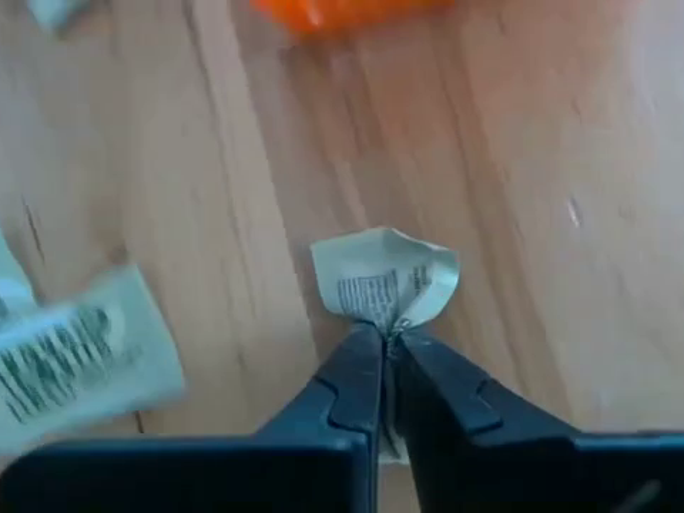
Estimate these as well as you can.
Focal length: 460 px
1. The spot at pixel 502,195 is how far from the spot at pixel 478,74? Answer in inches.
1.2
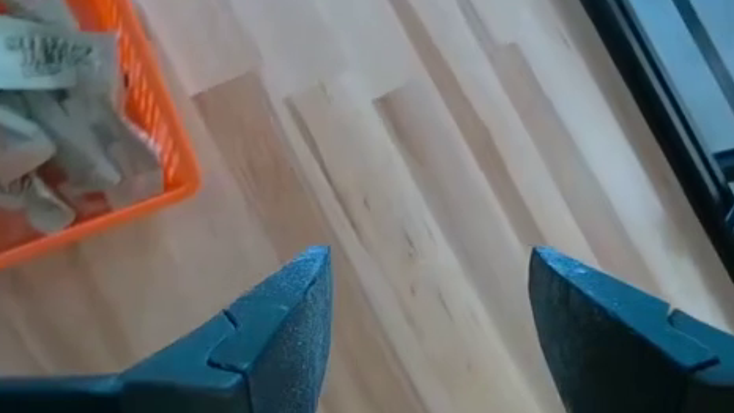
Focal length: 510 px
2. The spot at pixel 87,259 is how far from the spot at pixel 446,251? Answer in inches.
7.4
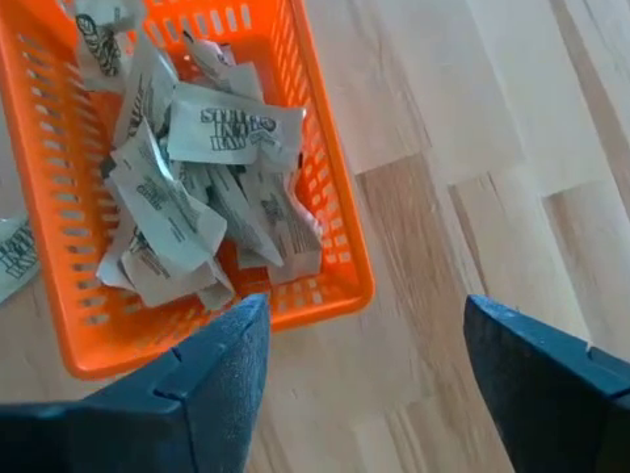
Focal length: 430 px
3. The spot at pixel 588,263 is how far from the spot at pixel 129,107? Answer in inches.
9.5
